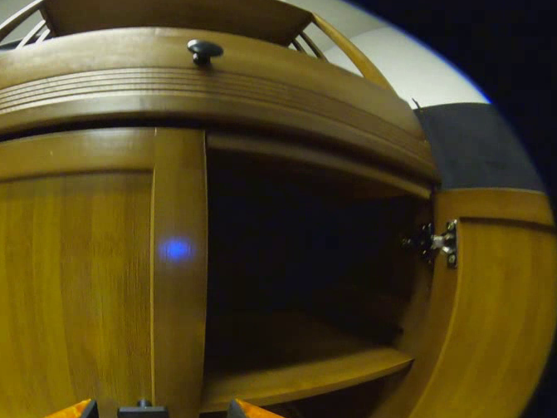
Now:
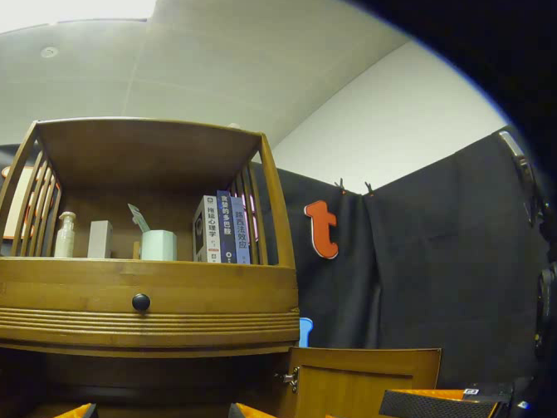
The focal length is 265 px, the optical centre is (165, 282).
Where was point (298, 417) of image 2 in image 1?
[457, 311]
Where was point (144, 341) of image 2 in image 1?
[214, 106]
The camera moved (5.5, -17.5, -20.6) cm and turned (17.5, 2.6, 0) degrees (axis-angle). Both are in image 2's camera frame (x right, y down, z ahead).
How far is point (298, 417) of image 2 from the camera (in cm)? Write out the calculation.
In image 1: (457, 311)
Lens distortion: too large to triangulate
Depth: about 32.4 cm
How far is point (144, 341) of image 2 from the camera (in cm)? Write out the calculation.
In image 1: (214, 106)
Lens distortion: too large to triangulate
Depth: about 37.4 cm
